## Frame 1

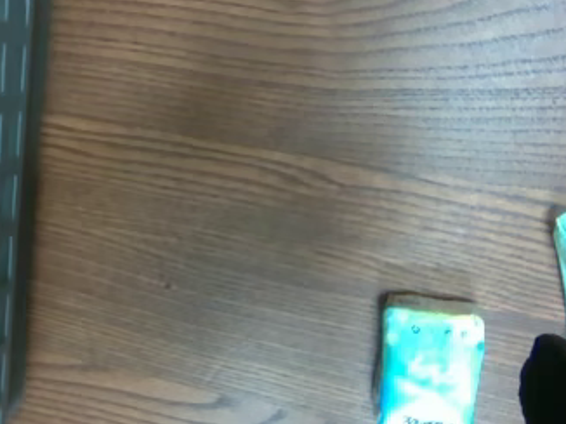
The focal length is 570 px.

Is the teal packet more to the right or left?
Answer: right
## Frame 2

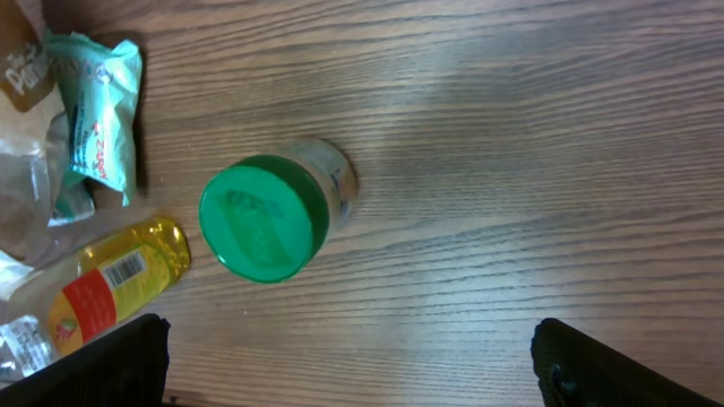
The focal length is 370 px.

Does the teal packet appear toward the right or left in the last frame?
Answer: left
